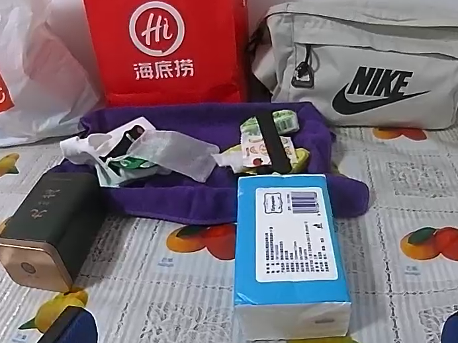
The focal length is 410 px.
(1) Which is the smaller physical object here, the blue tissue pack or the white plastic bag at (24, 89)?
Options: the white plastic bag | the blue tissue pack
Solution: the blue tissue pack
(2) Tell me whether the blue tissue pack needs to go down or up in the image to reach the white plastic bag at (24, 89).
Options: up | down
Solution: up
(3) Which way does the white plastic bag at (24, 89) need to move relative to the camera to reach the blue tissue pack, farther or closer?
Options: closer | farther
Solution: closer
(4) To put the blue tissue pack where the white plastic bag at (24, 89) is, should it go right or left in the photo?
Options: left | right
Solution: left
